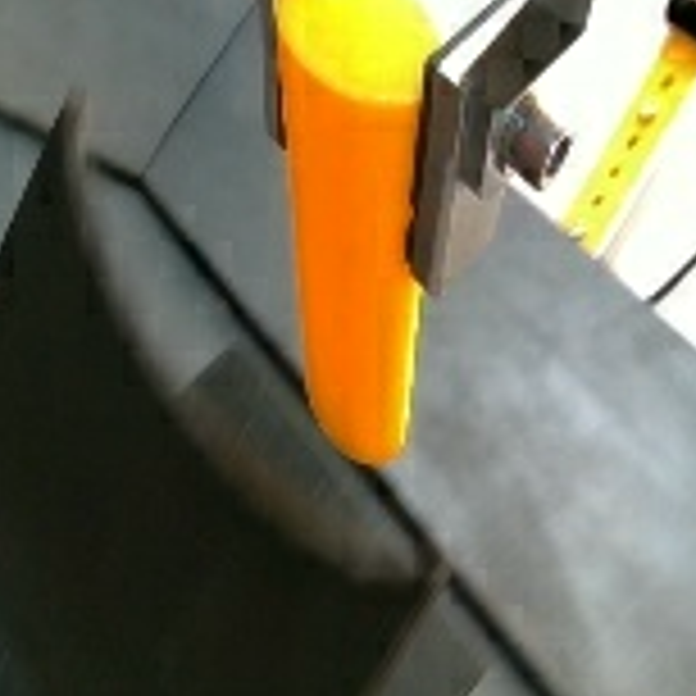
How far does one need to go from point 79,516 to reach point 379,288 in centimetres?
7.3

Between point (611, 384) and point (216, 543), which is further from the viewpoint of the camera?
point (611, 384)

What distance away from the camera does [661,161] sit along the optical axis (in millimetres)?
540

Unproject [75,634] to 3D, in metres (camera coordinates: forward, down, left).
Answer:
(0.147, 0.045, 0.057)

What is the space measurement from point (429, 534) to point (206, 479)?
9.09 inches

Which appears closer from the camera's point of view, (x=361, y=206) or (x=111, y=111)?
(x=361, y=206)

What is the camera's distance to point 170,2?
19.39 inches

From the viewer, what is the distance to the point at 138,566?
0.461 ft

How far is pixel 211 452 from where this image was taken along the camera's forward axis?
0.134 meters

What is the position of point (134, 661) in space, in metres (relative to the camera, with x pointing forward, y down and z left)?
(0.139, 0.046, 0.042)

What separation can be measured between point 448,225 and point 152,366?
0.064 meters

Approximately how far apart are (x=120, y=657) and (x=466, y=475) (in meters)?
0.250

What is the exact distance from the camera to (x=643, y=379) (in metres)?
0.408

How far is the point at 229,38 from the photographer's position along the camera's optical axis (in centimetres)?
55.0

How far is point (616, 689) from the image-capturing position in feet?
1.046

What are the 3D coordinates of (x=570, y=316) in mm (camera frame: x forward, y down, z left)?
(428, -14, -133)

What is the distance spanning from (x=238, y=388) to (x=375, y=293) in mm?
117

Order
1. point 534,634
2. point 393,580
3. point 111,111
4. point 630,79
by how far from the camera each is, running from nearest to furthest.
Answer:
point 393,580 < point 534,634 < point 111,111 < point 630,79

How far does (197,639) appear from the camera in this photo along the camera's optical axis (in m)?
0.132

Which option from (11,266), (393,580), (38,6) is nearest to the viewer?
(393,580)

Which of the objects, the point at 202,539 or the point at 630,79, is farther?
the point at 630,79

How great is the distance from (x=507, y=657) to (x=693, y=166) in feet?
1.140

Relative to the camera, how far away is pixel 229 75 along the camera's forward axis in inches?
20.64
